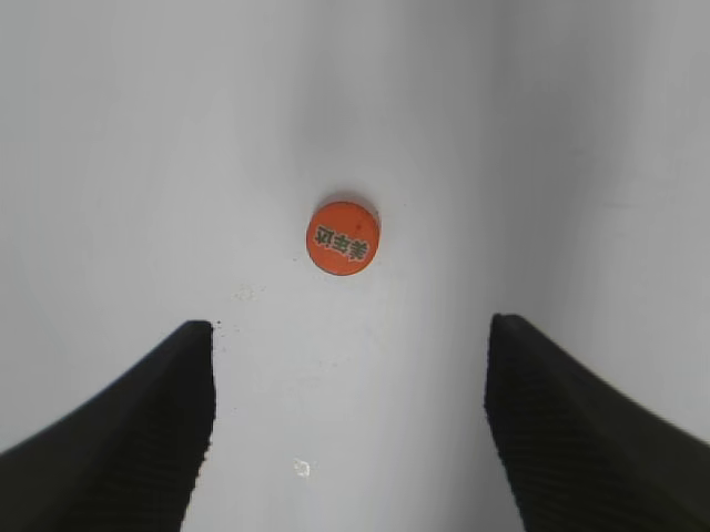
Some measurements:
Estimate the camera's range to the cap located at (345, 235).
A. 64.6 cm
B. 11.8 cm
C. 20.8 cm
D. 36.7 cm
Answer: C. 20.8 cm
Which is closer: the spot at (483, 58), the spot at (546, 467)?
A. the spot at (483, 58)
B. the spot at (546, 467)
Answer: B. the spot at (546, 467)
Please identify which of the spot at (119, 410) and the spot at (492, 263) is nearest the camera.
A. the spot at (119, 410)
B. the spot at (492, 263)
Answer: A. the spot at (119, 410)
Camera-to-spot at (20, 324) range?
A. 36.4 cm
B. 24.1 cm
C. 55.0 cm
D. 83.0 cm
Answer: B. 24.1 cm
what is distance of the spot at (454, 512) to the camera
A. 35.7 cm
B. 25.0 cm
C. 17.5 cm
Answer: B. 25.0 cm
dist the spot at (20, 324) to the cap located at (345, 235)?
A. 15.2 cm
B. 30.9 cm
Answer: A. 15.2 cm
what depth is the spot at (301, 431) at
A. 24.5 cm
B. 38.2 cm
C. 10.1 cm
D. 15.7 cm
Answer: A. 24.5 cm
